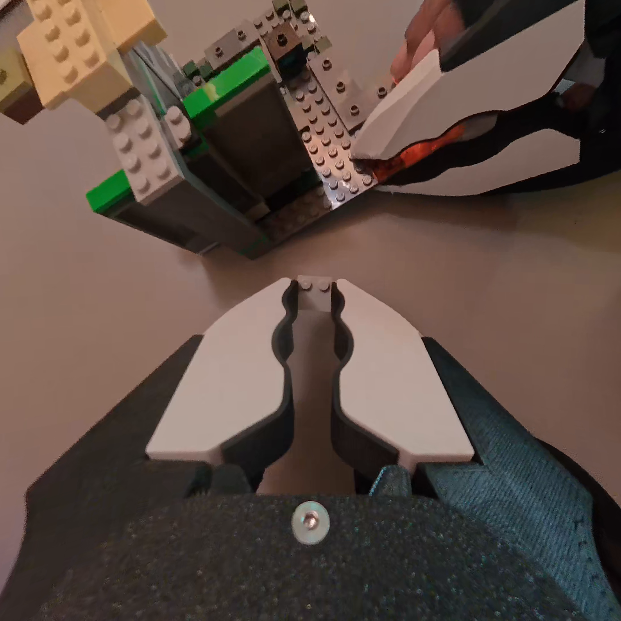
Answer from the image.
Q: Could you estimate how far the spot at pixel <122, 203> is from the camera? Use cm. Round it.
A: It's about 12 centimeters away.
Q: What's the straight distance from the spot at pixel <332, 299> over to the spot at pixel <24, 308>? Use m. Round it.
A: It comes to 0.18 meters.
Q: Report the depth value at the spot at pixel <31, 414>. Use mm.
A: Close to 174 millimeters.
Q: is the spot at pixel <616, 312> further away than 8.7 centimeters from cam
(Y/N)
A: Y
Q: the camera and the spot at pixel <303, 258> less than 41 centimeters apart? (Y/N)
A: Y
